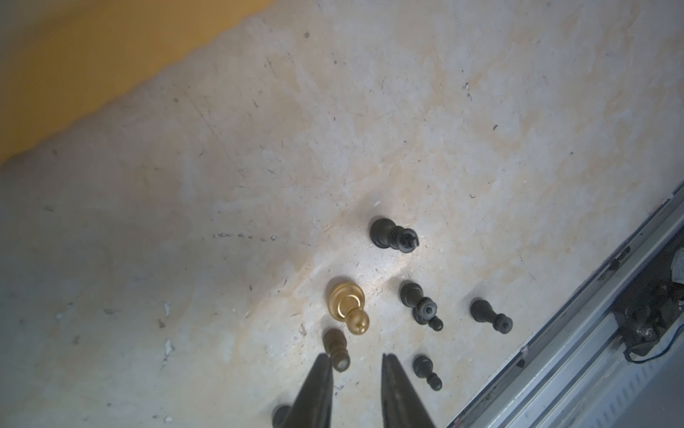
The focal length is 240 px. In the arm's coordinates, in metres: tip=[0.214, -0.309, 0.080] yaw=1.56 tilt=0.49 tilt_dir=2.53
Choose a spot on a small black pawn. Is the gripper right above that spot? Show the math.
Small black pawn: at (421, 363)
Going straight down, the gripper lands at: (320, 298)
Offset right in the picture ~ 0.075 m
Offset up in the picture ~ -0.053 m
Picture right, in the arm's axes = (cos(yaw), sin(yaw)) = (cos(1.56), sin(1.56)) = (0.011, 1.000)
Picture up, in the arm's axes = (-sin(yaw), cos(yaw)) = (-1.000, 0.011)
Move = offset right * picture right + offset up * picture up = 0.075 * (0.011, 1.000) + (-0.053) * (-1.000, 0.011) = (0.054, 0.074) m
Target = tip + move = (0.214, -0.309) + (0.054, 0.074) = (0.268, -0.235) m
Distance to move = sqrt(0.054**2 + 0.074**2) = 0.092 m
Lined up (within 0.02 m)? 0.092 >= 0.02, so no
